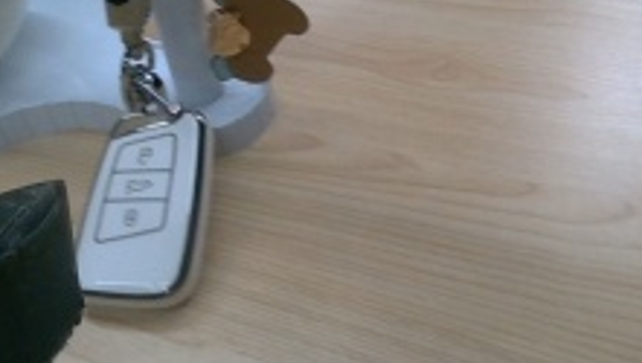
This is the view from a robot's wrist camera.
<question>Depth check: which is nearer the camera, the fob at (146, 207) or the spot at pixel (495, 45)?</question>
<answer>The fob at (146, 207).</answer>
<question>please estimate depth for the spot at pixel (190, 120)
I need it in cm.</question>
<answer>21.5 cm.</answer>
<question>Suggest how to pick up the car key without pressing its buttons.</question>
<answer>Grip it by its side edges.</answer>
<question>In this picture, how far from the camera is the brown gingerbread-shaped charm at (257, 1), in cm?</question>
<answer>22.8 cm.</answer>
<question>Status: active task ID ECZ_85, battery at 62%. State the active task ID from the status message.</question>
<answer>The active task ID is ECZ_85.</answer>
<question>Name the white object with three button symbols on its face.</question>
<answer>A car key fob.</answer>
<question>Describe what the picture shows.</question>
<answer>A white car key fob with a metal clip leans against a pale grey object on a light wood-grain surface, with a brown charm behind it and a dark gripper finger at the left edge.</answer>
